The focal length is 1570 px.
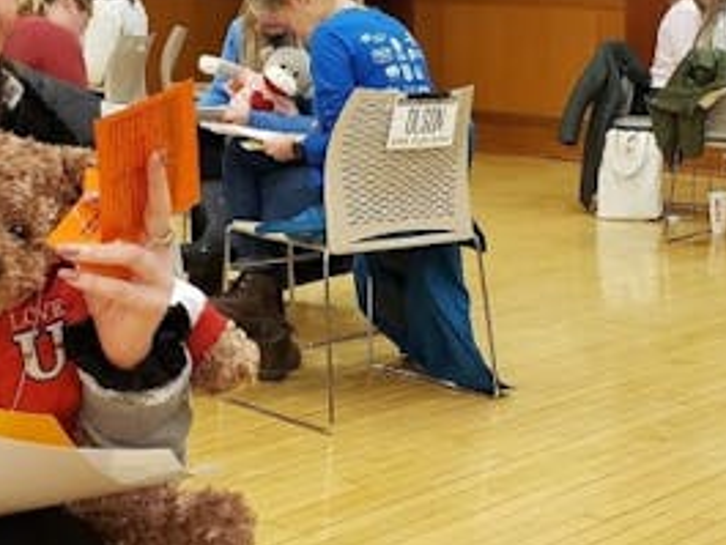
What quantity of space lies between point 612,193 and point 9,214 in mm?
6893

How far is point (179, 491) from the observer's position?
158 cm

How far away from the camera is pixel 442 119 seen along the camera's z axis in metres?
4.51

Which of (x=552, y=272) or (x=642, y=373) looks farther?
(x=552, y=272)

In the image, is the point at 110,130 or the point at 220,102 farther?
the point at 220,102

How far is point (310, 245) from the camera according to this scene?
4.49 m

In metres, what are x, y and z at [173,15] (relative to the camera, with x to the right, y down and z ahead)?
(-1.34, -1.83, 11.20)

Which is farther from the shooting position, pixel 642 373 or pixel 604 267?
pixel 604 267

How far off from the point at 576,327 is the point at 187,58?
6.46 meters

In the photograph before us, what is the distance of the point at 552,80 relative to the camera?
10747 mm

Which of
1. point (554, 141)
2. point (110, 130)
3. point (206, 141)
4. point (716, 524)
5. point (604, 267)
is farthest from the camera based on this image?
point (554, 141)

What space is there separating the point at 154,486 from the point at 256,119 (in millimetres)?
3730

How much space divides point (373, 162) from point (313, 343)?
970 mm

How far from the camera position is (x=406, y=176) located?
446cm

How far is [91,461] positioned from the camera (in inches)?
48.6

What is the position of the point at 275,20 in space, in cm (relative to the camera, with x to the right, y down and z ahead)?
(-29, -85, 528)

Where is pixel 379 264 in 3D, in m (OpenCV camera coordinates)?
(0.05, -0.03, 4.87)

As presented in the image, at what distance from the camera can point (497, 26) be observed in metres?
11.1

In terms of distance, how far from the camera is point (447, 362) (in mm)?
4777

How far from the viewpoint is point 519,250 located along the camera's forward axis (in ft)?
23.5

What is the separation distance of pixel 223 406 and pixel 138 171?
131 inches

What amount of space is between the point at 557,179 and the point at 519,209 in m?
1.37

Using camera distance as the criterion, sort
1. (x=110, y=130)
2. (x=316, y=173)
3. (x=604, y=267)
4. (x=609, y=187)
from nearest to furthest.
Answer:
(x=110, y=130) < (x=316, y=173) < (x=604, y=267) < (x=609, y=187)
